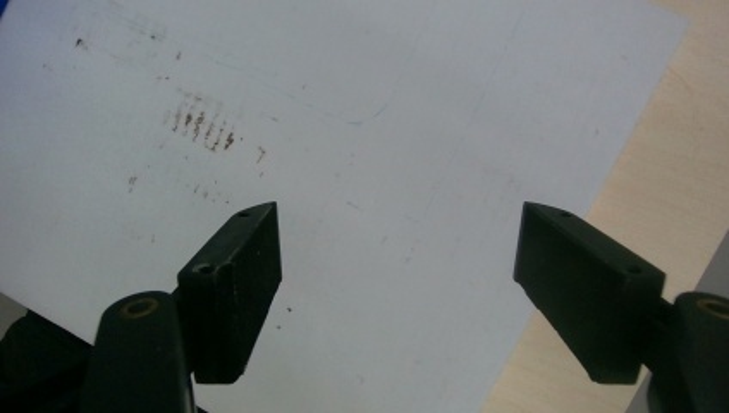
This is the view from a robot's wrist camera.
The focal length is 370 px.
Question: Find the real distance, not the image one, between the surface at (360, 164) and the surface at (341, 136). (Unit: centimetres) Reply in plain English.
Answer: Measured in 3D, the distance from the surface at (360, 164) to the surface at (341, 136) is 3.0 centimetres.

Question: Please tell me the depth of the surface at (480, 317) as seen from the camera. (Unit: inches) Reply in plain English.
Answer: From the viewpoint of this photo, the surface at (480, 317) is 12.8 inches away.

